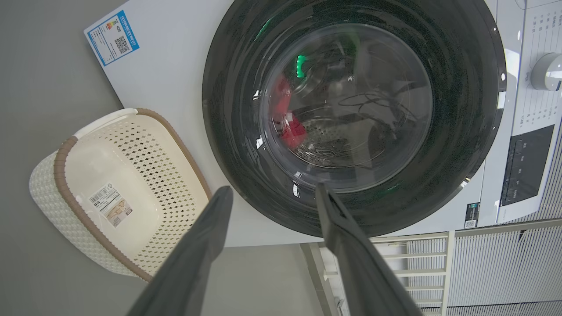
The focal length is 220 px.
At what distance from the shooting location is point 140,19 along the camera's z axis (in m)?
0.357

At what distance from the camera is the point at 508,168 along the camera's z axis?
0.351 metres

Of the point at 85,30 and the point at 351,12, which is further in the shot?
the point at 85,30

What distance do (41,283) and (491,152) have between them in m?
0.732

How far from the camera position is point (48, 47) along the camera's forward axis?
1.159 ft

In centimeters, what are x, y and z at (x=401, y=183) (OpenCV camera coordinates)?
(21.7, 5.4, 37.1)

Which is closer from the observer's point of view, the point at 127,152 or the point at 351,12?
the point at 351,12

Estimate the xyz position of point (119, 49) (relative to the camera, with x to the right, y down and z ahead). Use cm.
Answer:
(-29.4, -19.2, 39.2)

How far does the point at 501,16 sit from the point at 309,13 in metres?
0.256

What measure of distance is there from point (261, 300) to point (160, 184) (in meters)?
0.689

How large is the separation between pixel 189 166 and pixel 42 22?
14.08 inches

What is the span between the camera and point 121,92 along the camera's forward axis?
0.436 m

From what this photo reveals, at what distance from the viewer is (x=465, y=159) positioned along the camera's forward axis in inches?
12.38

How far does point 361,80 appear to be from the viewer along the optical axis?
354 mm

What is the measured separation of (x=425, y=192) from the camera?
35.6cm

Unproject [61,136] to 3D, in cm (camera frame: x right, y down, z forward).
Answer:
(-36.7, -2.8, 35.4)

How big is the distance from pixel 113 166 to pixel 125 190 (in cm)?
5.5

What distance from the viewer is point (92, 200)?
1.266 ft

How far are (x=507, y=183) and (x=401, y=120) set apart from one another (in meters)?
0.235

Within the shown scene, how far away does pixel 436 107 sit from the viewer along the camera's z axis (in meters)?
0.316

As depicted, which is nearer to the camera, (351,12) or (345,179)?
(351,12)
